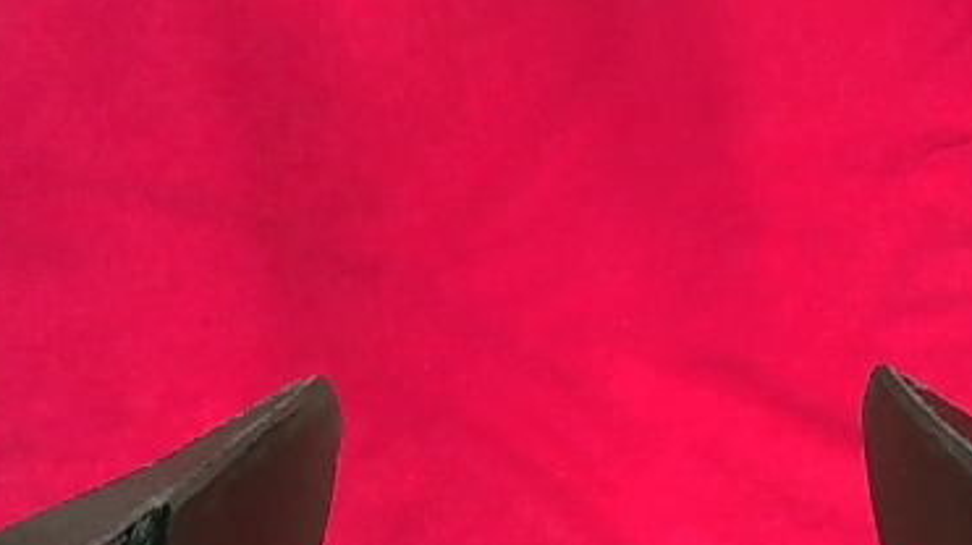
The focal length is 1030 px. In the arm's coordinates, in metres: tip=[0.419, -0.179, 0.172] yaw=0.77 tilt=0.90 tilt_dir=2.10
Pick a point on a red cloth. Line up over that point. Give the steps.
Red cloth: pixel (596, 163)
Going straight down, the gripper lands at: (449, 330)
Offset right in the picture ≈ 0.043 m
Offset up in the picture ≈ 0.049 m
Picture right, in the arm's axes = (cos(yaw), sin(yaw)) = (cos(0.77), sin(0.77)) = (0.718, 0.696)
Picture up, in the arm's axes = (-sin(yaw), cos(yaw)) = (-0.696, 0.718)
Move = offset right × picture right + offset up × picture up = 0.043 × (0.718, 0.696) + 0.049 × (-0.696, 0.718) = (-0.003, 0.065) m
New position = tip + move = (0.419, -0.179) + (-0.003, 0.065) = (0.416, -0.114) m
Distance to move = √((-0.003)² + 0.065²) = 0.065 m
Lined up before the move (within 0.02 m)? 0.065 ≥ 0.02, so no
